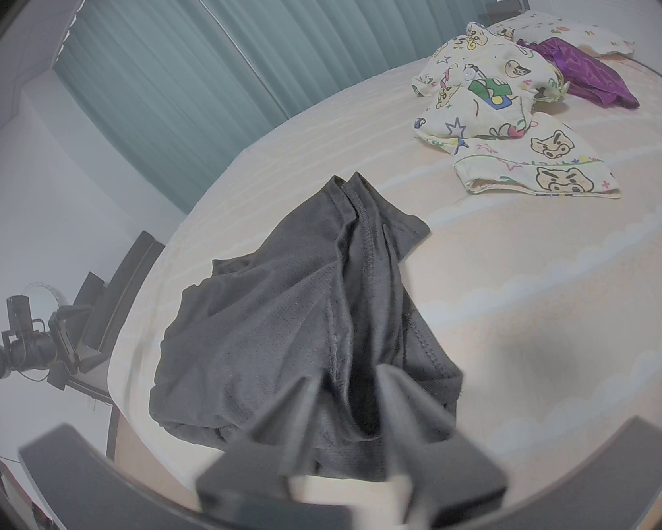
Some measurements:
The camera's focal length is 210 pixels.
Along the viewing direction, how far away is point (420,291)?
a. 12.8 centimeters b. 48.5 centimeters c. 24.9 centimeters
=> a.
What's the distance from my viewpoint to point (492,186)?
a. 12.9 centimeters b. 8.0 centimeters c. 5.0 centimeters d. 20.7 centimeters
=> a.
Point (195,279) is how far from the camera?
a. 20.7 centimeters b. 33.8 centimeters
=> b.
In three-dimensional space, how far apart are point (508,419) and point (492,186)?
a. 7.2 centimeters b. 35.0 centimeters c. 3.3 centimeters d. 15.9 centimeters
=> d.
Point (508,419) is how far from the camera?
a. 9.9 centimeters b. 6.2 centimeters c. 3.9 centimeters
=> b.
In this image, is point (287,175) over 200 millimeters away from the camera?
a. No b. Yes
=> b.
